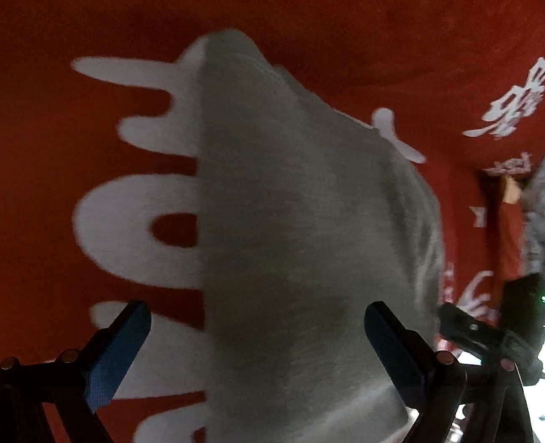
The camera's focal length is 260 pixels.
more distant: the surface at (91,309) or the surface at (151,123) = the surface at (151,123)
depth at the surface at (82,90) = 4.3 inches
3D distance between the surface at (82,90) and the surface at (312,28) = 5.7 inches
